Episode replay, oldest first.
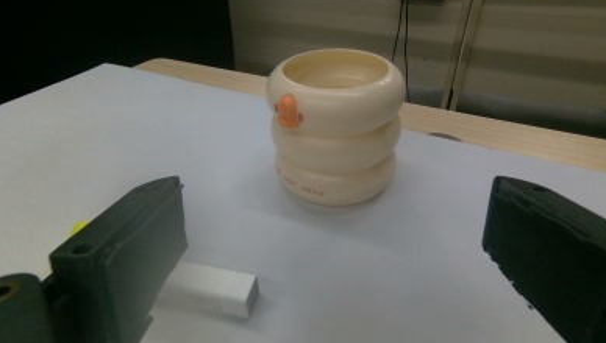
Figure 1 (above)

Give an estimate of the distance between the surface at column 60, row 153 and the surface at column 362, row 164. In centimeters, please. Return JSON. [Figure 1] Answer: {"estimate_cm": 31.7}
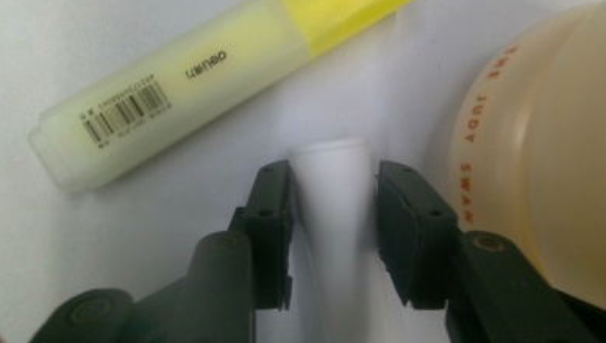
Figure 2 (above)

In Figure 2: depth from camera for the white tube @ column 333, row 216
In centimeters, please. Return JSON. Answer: {"estimate_cm": 8.8}
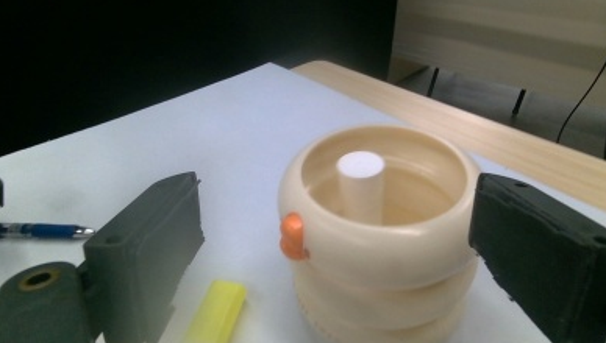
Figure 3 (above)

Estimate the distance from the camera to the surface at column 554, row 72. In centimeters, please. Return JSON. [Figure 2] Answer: {"estimate_cm": 7.6}
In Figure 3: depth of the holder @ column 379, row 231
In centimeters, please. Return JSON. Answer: {"estimate_cm": 13.6}
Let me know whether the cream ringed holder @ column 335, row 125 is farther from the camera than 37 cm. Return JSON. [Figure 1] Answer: {"estimate": false}
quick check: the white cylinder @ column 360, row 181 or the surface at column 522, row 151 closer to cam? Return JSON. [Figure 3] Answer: {"estimate": "white cylinder @ column 360, row 181"}
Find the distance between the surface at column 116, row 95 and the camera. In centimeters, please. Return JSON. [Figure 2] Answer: {"estimate_cm": 9.2}
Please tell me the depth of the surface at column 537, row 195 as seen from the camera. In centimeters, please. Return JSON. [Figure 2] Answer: {"estimate_cm": 7.5}
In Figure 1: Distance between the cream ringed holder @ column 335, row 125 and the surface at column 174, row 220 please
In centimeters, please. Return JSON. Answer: {"estimate_cm": 15.5}
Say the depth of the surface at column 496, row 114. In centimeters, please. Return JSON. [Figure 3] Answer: {"estimate_cm": 161.9}
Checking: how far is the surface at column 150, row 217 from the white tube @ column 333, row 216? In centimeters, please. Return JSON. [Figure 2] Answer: {"estimate_cm": 6.1}
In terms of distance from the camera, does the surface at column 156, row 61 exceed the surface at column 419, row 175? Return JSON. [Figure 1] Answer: {"estimate": true}
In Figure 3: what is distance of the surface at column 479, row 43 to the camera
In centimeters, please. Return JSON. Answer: {"estimate_cm": 131.0}
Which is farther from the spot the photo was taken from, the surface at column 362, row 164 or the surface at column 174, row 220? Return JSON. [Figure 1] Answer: {"estimate": "surface at column 362, row 164"}
